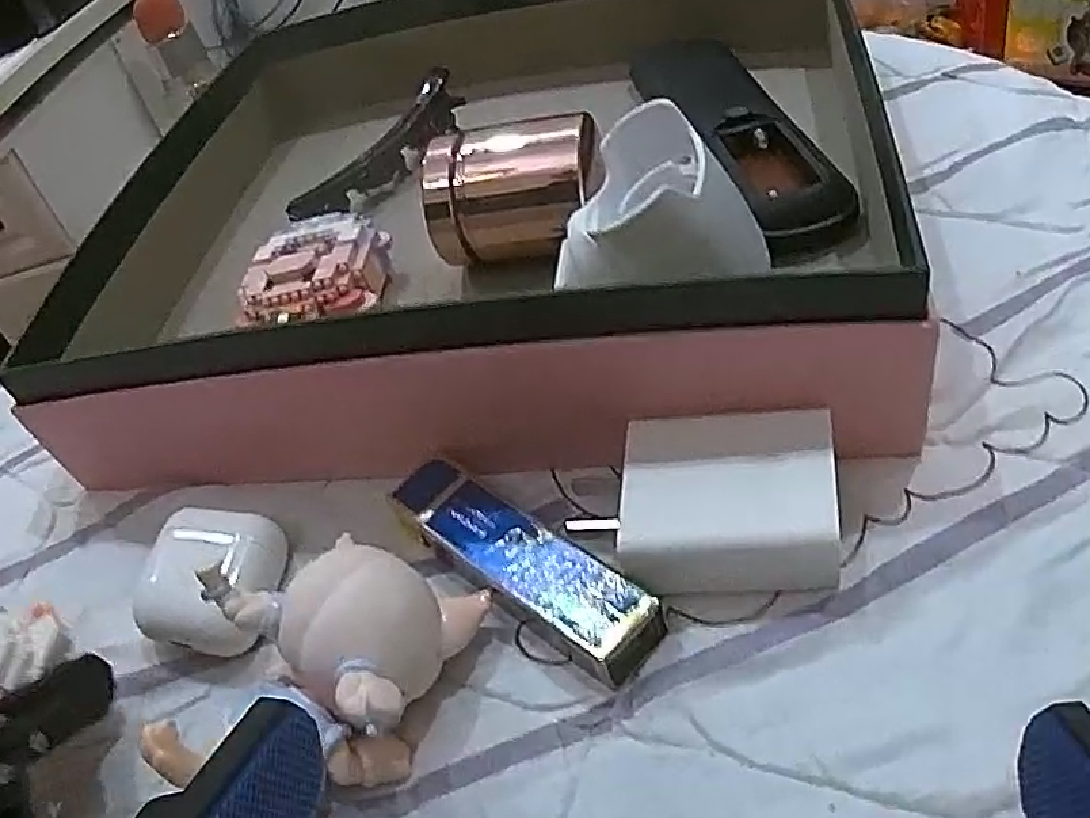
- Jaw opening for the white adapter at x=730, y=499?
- 49 mm
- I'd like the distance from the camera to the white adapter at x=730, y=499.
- 185 mm
